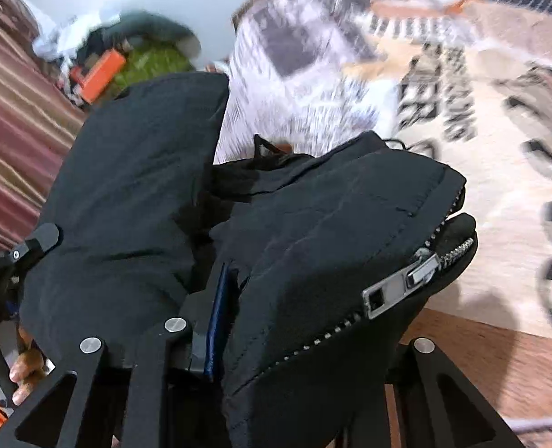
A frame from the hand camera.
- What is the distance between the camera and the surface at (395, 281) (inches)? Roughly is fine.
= 3
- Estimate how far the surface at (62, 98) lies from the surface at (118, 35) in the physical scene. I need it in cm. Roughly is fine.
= 55
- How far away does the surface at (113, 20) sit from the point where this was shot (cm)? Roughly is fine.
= 87
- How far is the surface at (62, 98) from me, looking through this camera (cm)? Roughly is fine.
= 112
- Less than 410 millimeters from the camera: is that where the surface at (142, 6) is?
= no
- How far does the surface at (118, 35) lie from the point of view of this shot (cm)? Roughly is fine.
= 92
